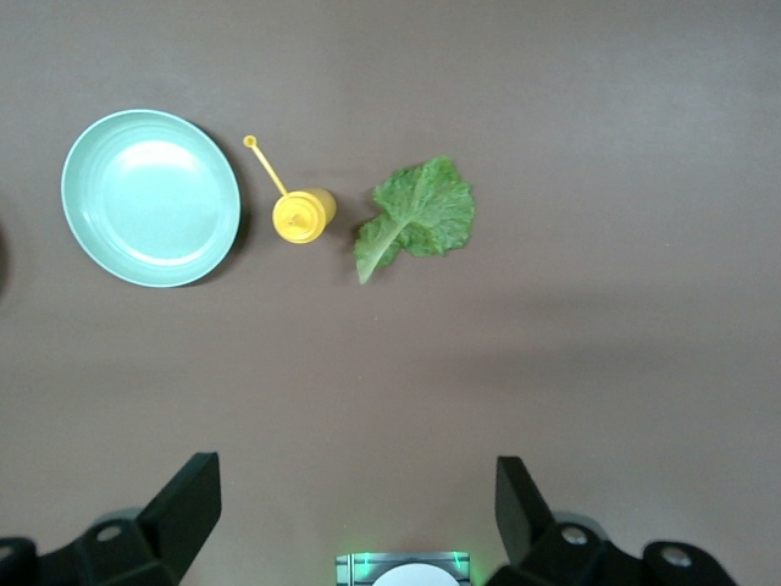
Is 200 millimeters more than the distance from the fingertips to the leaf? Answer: no
